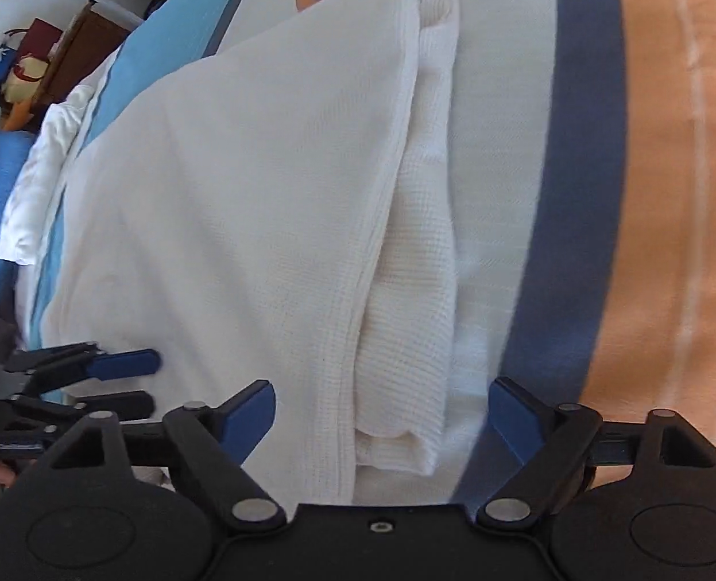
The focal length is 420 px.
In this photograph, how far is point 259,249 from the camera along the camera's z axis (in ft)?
0.714

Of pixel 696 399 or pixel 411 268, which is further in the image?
pixel 411 268

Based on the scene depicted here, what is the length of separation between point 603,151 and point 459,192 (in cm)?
6.2

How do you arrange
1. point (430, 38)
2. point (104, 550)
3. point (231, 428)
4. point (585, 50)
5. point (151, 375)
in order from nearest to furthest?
point (104, 550), point (231, 428), point (585, 50), point (430, 38), point (151, 375)

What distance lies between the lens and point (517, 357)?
0.487 ft

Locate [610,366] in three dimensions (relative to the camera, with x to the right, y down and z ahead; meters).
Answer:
(0.086, 0.026, 0.127)

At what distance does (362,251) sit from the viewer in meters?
0.177

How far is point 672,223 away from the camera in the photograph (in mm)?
121

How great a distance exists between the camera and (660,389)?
4.54 inches

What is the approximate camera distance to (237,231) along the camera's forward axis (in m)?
0.230

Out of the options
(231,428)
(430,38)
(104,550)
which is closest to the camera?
(104,550)

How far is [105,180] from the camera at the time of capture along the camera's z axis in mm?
379

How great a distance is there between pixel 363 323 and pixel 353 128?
9.4 cm

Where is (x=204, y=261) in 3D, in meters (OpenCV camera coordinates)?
(-0.092, -0.017, 0.244)

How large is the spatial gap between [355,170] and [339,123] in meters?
0.034

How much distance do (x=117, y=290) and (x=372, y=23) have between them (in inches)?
10.93

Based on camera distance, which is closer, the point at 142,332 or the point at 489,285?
the point at 489,285

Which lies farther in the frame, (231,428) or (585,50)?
(585,50)

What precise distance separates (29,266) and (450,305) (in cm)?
97.8

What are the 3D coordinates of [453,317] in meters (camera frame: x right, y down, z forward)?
(0.037, 0.010, 0.164)

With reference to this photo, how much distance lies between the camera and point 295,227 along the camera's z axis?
20.6 cm

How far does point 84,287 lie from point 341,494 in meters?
0.347

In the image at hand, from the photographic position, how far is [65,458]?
0.218ft
